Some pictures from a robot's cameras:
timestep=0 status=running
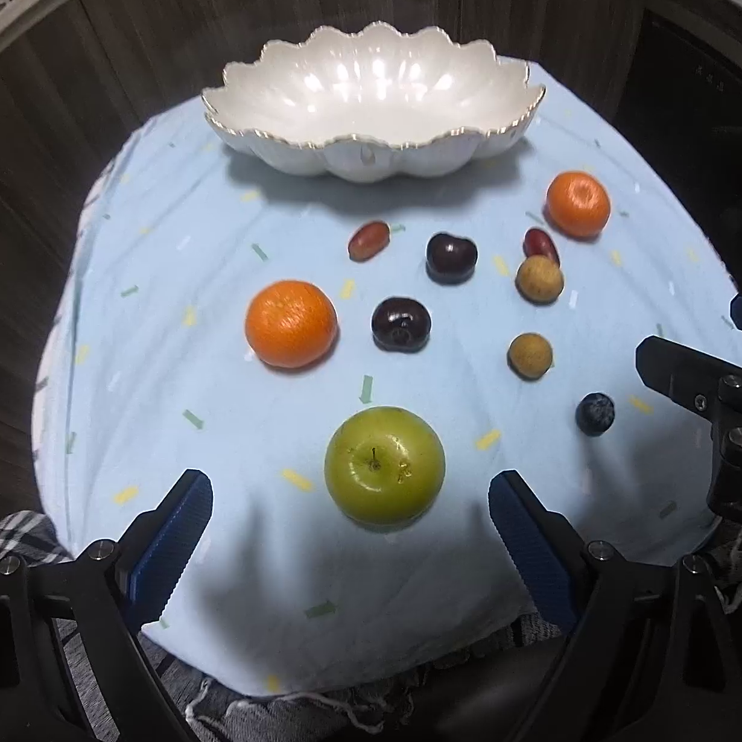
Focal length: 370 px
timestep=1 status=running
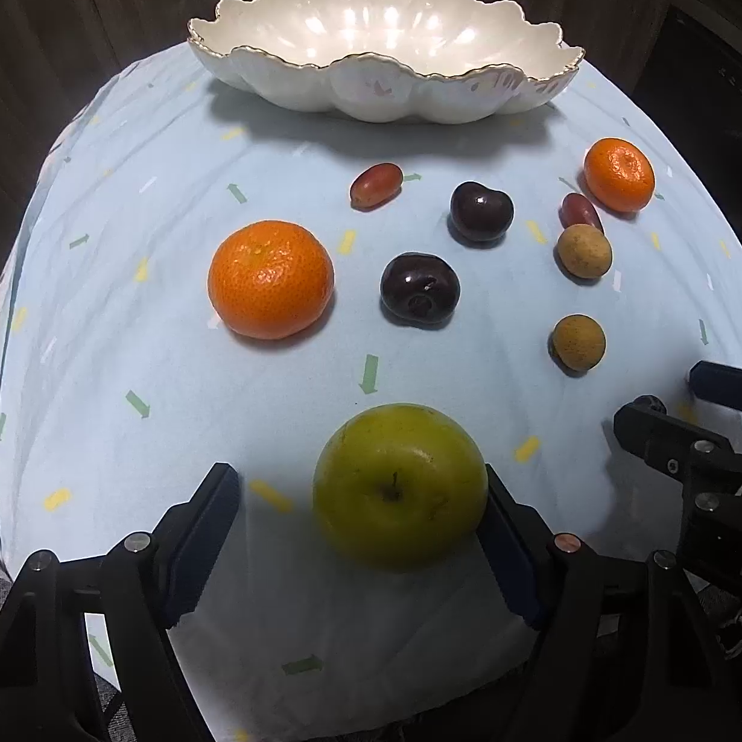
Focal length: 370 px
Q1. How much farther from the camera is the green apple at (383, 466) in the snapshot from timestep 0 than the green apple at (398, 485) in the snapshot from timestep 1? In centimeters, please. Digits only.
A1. 4.7

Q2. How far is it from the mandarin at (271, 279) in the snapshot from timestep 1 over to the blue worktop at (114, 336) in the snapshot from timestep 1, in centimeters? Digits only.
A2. 8.6

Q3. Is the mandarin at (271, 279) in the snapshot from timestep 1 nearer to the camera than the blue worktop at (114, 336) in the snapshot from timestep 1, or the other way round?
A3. mandarin

